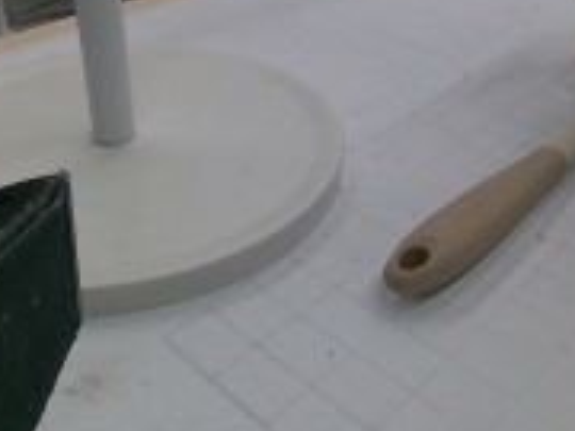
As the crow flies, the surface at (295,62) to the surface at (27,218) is 0.341 m.
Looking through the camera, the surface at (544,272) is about 0.260 m away.
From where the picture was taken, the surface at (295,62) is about 0.413 m away.
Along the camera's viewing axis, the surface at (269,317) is 0.241 m out.
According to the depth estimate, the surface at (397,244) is 0.273 m from the camera.
